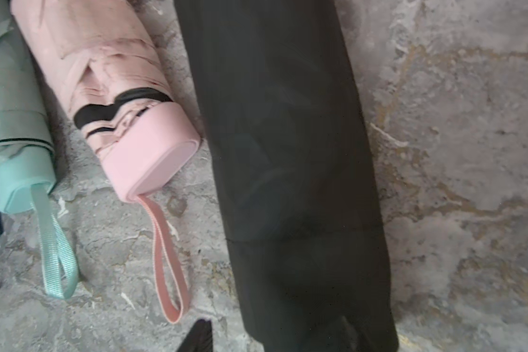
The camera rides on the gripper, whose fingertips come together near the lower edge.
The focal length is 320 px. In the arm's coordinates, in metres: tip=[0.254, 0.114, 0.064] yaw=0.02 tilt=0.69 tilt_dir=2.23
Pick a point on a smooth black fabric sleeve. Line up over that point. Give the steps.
Smooth black fabric sleeve: pixel (271, 71)
Where the gripper would land: (315, 303)
Offset right in the image: about -0.015 m
Offset up in the image: about 0.083 m
Image right, in the arm's axes = (cos(yaw), sin(yaw)) = (cos(0.02), sin(0.02)) = (1.000, 0.020)
Image up, in the arm's axes = (-sin(yaw), cos(yaw)) = (-0.020, 1.000)
Move = offset right * image right + offset up * image up = -0.015 * (1.000, 0.020) + 0.083 * (-0.020, 1.000) = (-0.017, 0.083) m
Target = tip + move = (0.254, 0.114) + (-0.017, 0.083) = (0.237, 0.197) m
Length of the move = sqrt((-0.017)^2 + 0.083^2) = 0.085 m
Lined up to begin with (within 0.02 m)? 0.085 >= 0.02, so no
